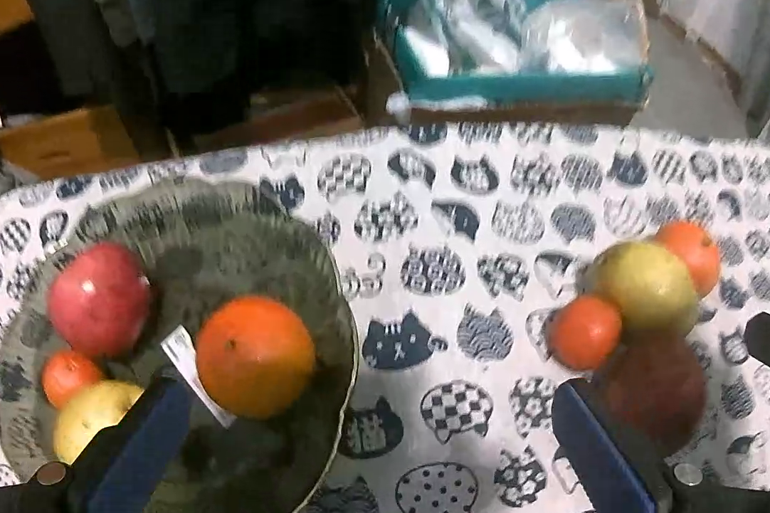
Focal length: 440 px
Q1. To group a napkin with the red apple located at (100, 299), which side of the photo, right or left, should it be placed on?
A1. Left

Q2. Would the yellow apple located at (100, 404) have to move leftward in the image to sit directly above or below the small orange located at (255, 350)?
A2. No

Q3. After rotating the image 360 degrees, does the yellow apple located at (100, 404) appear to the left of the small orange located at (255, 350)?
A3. Yes

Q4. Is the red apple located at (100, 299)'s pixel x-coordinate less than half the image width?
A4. Yes

